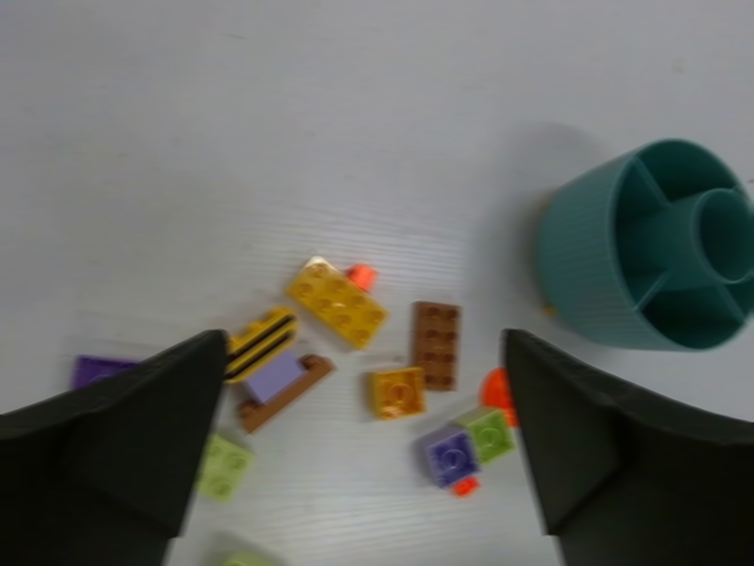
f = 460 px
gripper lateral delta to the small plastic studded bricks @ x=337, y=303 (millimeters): 22 to the left
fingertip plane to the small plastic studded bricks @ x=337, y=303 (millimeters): 102
